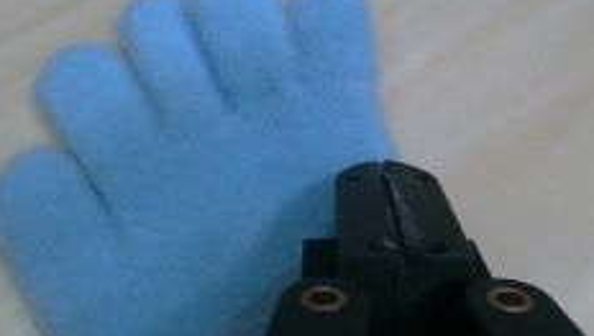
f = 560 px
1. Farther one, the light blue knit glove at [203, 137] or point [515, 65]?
point [515, 65]
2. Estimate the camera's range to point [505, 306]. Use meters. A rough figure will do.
~0.07 meters
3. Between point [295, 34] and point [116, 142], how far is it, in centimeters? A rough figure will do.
~4 centimeters
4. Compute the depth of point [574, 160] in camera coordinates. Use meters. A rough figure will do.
~0.13 meters
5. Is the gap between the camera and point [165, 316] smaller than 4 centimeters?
no
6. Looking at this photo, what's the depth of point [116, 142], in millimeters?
~101 millimeters
